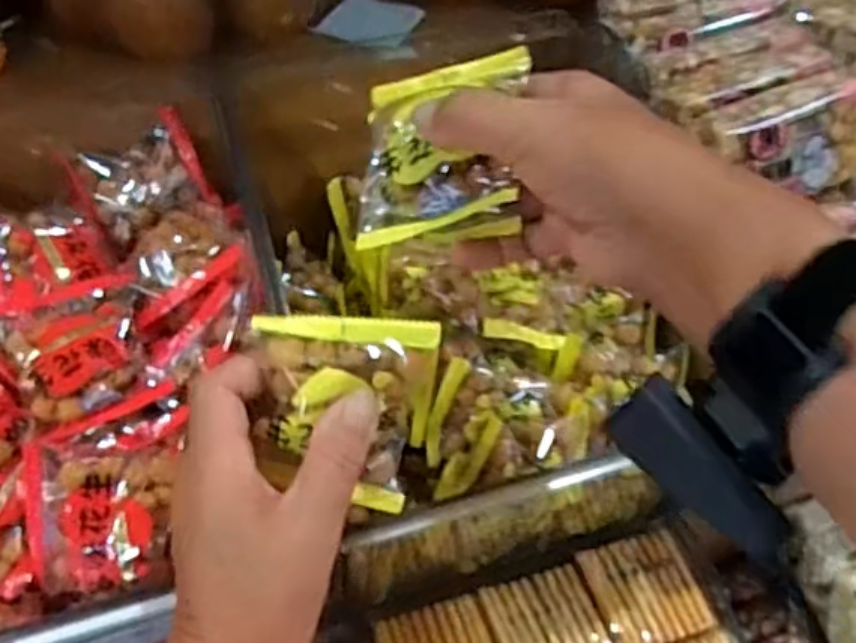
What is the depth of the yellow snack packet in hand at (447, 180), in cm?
37.7
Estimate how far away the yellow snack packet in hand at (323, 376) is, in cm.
36.5
